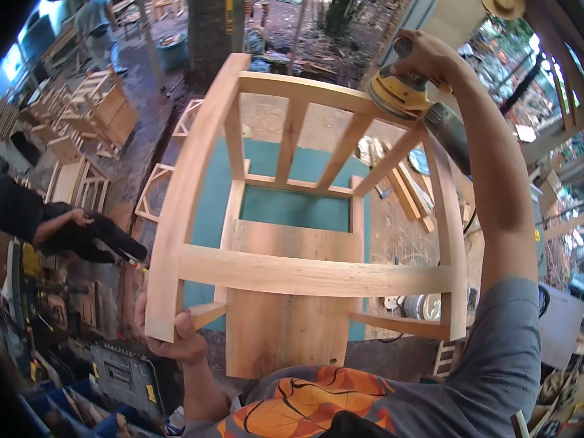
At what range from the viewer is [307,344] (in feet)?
1.991

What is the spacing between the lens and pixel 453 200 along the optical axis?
31.1cm

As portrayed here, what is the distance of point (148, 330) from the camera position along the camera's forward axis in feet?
0.652

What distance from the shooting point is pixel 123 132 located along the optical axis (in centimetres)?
149.5

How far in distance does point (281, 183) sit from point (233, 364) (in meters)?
0.593

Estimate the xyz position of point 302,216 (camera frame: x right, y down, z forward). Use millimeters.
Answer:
(35, -8, 744)

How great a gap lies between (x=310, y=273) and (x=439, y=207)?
254mm

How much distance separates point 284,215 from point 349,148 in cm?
32.4

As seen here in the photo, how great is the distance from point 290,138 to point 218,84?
221 mm

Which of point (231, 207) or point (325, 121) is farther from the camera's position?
point (325, 121)

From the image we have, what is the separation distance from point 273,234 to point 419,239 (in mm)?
608

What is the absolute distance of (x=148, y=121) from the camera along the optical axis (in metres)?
1.772

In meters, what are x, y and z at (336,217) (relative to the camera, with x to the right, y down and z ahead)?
(0.150, -0.005, 0.754)

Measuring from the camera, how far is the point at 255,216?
72.3cm

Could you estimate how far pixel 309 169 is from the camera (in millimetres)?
820

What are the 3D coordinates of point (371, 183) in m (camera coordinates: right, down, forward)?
(0.246, -0.109, 0.663)

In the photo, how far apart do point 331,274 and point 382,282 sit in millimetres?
70

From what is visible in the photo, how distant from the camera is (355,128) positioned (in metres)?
0.437

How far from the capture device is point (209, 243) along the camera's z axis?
67.4 centimetres

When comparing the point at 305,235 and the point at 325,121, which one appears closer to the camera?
the point at 305,235
